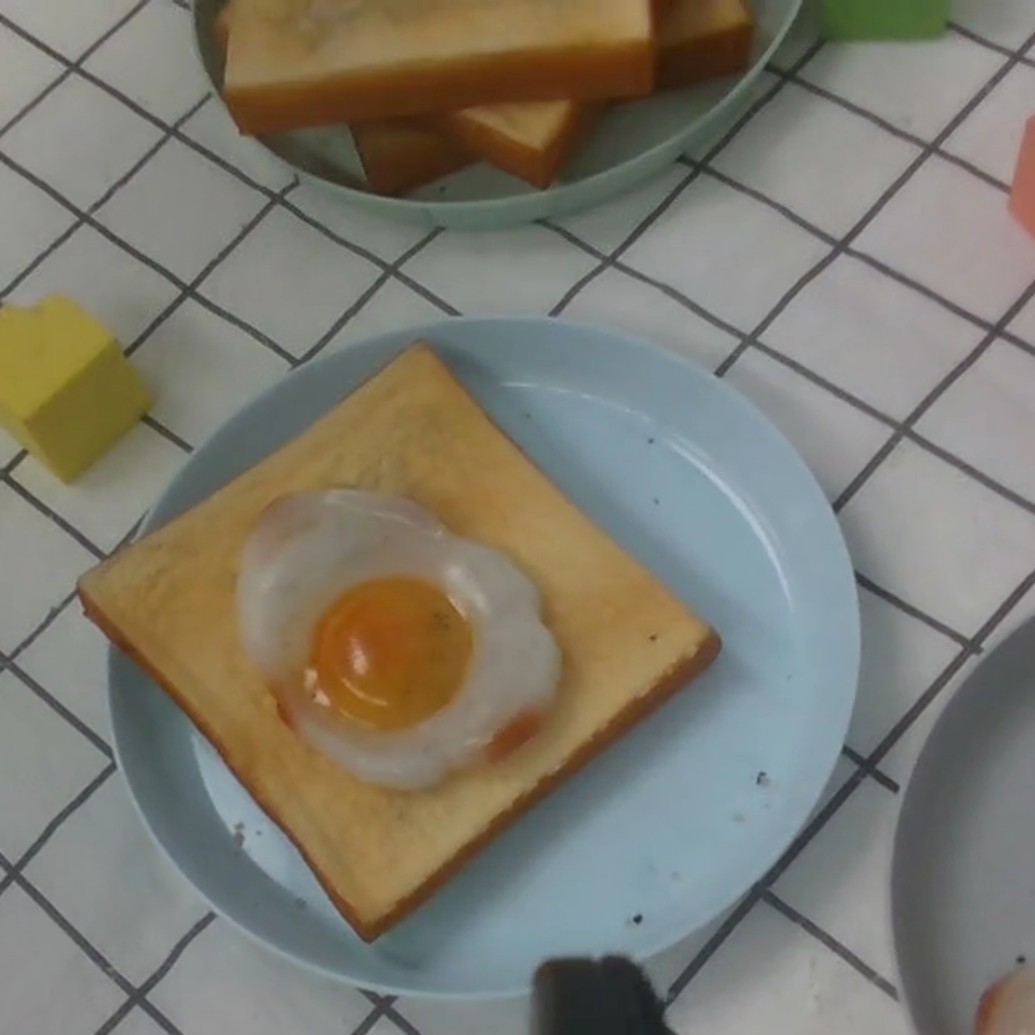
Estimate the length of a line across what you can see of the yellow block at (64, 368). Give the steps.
Physical size ≈ 4.0 cm
Opposite edges: (2, 426), (106, 330)
Size in pixels = √((106 − 2)² + (426 − 330)²) = 142 px
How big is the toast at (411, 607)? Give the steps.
Physical size ≈ 11.2 cm
Opposite edges: (227, 763), (554, 486)
Size in pixels = √((554 − 227)² + (763 − 486)²) = 429 px
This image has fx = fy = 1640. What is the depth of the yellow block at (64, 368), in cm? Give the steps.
Distance = focal length × physical size / size in pixels = 1640 × 4.0 / 142 = 46.2 cm
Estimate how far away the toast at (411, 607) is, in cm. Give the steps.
Distance = focal length × physical size / size in pixels = 1640 × 11.2 / 429 = 42.8 cm
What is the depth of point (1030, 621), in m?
0.386
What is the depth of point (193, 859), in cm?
41.2
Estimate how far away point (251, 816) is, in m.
0.427
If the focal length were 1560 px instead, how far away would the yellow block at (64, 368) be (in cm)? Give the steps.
Distance = focal length × physical size / size in pixels = 1560 × 4.0 / 142 = 43.9 cm
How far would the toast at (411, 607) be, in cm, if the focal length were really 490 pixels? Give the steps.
Distance = focal length × physical size / size in pixels = 490 × 11.2 / 429 = 12.8 cm
